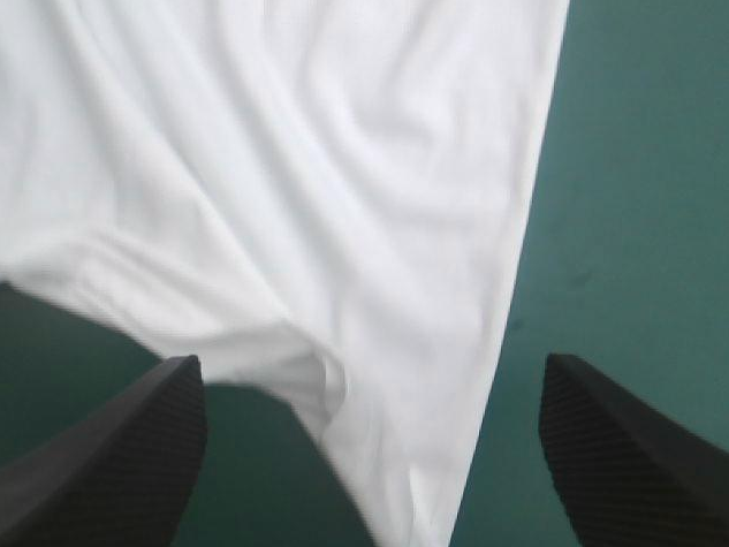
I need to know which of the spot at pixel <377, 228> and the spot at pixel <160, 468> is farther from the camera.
Farther: the spot at pixel <377, 228>
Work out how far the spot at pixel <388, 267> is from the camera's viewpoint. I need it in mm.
Depth: 250 mm.
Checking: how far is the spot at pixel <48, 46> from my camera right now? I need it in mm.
I'd say 265 mm.
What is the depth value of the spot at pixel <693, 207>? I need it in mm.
That's 238 mm.
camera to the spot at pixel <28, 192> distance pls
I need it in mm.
Close to 268 mm.
